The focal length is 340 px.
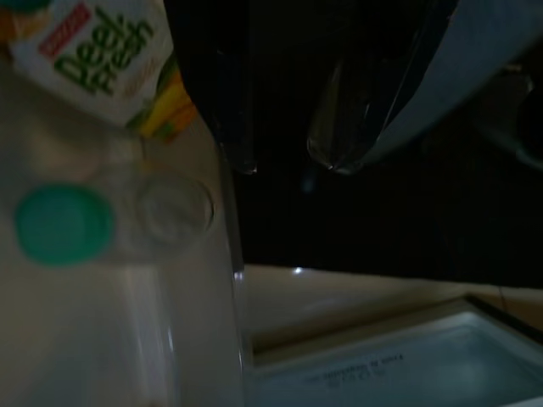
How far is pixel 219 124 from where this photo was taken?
7.8 centimetres

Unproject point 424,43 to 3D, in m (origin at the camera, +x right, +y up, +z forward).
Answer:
(0.028, 0.029, 0.063)

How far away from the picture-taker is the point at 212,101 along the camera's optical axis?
0.237 feet

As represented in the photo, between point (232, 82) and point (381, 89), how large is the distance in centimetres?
3.1

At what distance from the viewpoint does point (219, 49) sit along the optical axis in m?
0.063

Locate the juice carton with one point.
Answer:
[92,51]

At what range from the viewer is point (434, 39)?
0.063m

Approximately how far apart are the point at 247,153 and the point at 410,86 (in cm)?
4.1

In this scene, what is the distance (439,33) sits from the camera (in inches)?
2.43

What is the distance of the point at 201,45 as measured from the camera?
63mm

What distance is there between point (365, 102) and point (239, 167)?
1.46 inches

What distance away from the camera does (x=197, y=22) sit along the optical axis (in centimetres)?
6.1

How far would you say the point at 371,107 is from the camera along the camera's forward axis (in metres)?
0.075

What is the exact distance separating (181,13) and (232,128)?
26 mm

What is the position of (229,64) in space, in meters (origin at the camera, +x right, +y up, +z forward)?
(-0.008, 0.026, 0.065)
